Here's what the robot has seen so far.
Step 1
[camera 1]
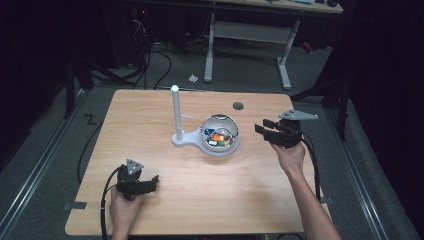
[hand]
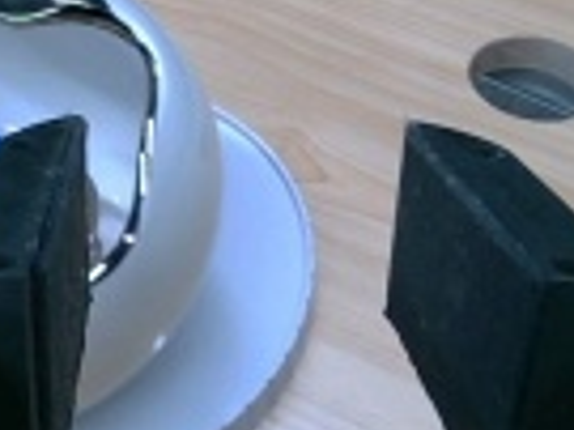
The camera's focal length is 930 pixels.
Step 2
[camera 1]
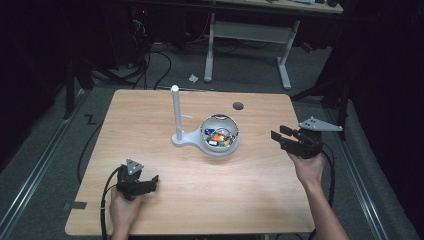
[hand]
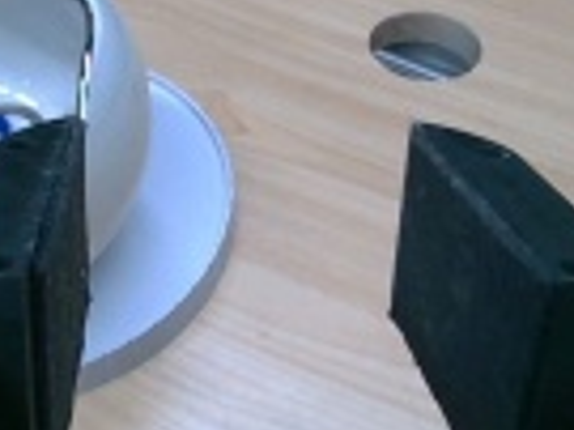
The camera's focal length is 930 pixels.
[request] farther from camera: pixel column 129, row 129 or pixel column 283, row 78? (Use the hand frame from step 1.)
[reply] pixel column 283, row 78
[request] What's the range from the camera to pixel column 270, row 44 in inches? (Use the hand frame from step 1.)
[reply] ~15.1 in
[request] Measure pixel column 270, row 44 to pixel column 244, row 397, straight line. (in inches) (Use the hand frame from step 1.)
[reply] ~6.7 in
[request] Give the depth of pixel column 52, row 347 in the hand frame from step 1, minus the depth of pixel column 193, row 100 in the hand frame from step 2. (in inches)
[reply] -12.4 in
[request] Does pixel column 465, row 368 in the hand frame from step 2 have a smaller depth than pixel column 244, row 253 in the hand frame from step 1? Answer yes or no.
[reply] yes
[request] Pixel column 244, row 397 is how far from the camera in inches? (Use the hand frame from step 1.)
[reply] ~10.4 in
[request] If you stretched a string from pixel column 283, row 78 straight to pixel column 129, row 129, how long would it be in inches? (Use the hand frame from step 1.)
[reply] ~4.0 in
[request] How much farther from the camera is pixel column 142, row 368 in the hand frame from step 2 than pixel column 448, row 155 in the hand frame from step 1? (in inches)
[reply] 8.1 in
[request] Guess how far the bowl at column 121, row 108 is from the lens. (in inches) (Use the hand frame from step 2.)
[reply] ~10.4 in
